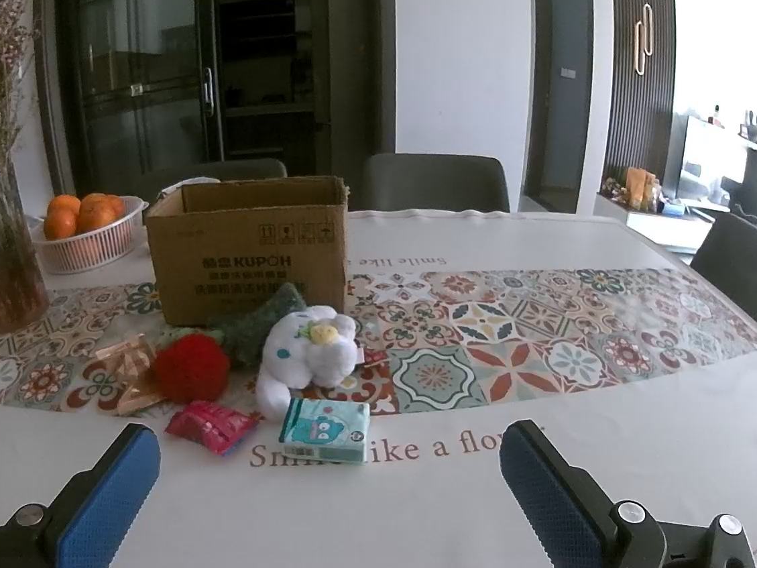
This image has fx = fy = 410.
The blue cartoon tissue pack at pixel 316,429 is approximately 71 millimetres in width.
The image puts the cardboard box at pixel 223,245 at a depth of 451 millimetres.
